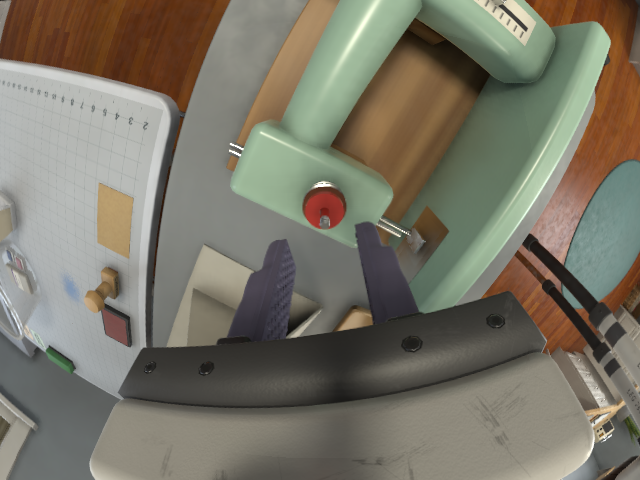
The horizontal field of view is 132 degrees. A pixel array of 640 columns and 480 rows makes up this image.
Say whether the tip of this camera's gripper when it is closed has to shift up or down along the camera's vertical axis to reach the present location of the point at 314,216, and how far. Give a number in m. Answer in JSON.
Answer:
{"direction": "up", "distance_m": 0.020}

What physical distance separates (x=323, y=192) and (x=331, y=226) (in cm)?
2.4

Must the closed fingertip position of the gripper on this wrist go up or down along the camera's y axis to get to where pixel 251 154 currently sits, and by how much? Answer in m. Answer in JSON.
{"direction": "up", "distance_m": 0.067}

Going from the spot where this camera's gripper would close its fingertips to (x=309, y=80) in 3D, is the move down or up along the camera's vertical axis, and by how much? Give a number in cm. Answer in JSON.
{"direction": "up", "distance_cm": 11.9}

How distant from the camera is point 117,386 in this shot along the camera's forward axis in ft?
1.94

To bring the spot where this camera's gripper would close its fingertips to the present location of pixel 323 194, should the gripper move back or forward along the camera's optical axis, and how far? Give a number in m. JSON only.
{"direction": "forward", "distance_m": 0.027}

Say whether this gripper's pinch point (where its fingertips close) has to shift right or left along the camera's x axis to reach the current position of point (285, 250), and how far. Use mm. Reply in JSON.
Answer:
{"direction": "left", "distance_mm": 20}

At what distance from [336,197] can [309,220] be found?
0.02 meters

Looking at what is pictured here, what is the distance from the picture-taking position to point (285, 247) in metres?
0.14

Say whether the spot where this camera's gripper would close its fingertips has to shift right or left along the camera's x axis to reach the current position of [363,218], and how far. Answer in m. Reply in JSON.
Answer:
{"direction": "right", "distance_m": 0.032}

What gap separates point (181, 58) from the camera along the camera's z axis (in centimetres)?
82.3

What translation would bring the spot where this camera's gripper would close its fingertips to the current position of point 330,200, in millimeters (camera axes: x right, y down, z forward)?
(5, -30, 29)

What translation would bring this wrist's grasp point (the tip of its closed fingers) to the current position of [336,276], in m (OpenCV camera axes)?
(0.020, 0.046, 0.225)

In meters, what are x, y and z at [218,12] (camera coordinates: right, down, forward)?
(-0.378, -0.848, 0.744)

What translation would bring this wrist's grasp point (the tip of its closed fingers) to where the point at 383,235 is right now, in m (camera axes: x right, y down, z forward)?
(0.075, -0.009, 0.181)

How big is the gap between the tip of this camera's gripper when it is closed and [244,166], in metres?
0.10

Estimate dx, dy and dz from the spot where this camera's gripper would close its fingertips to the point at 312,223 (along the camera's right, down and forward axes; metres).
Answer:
(-0.007, -0.015, 0.037)

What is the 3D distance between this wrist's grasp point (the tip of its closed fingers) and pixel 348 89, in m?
0.12

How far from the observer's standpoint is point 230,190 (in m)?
0.32

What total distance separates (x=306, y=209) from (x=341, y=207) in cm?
2.3
